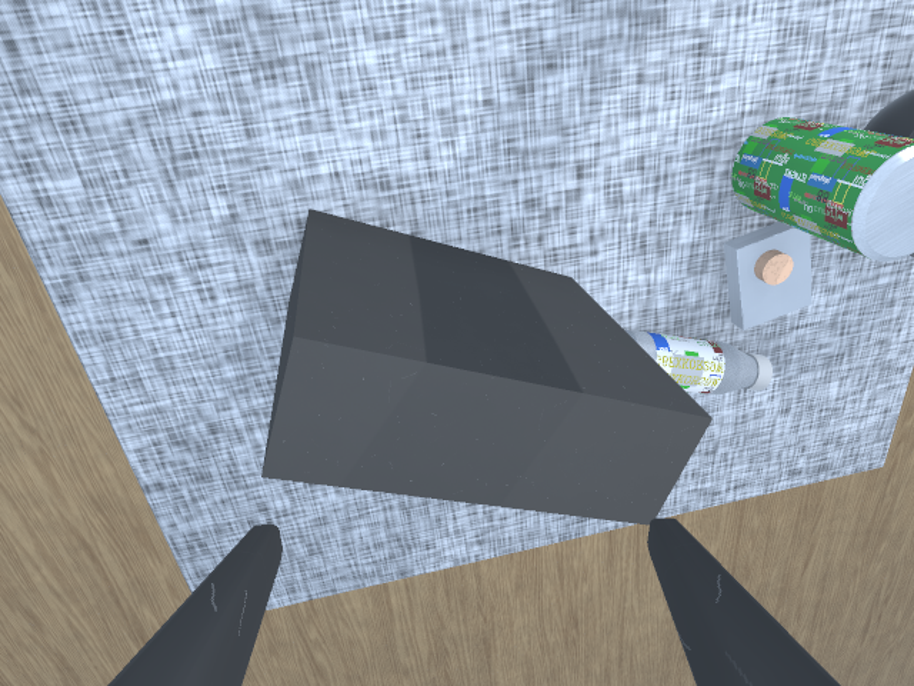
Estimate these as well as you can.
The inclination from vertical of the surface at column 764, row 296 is 90 deg.
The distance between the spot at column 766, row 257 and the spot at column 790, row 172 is 86 millimeters.
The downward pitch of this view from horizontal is 61 deg.
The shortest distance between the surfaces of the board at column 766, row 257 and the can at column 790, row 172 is 14 millimeters.
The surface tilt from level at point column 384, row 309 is 90 deg.
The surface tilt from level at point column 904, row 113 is 79 deg.
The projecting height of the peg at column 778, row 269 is 10 millimeters.
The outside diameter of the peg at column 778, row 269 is 25 millimeters.
